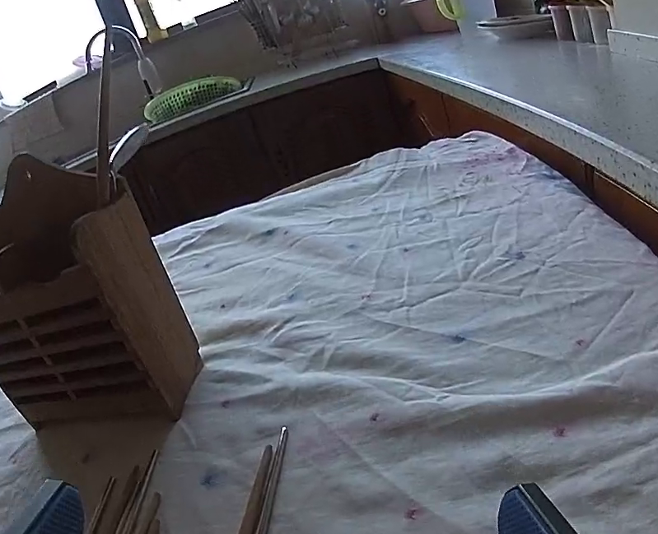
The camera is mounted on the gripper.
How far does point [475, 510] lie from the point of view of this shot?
19.1 centimeters
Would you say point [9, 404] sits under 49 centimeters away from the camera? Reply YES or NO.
YES
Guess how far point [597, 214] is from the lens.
37.4 centimeters
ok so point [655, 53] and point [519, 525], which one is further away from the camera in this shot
point [655, 53]
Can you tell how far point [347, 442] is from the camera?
24.6 centimeters
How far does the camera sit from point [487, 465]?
21.0 centimeters
